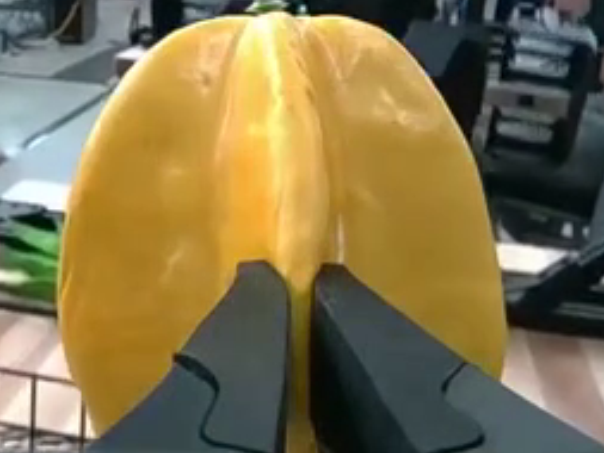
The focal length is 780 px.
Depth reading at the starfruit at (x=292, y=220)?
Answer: 11 centimeters
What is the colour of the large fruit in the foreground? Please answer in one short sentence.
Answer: The large fruit is yellow.
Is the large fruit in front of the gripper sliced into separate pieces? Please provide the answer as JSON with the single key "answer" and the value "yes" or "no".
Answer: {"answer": "no"}
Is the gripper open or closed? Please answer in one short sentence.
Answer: The gripper is closed, with its fingers pinching a ridge of the fruit.
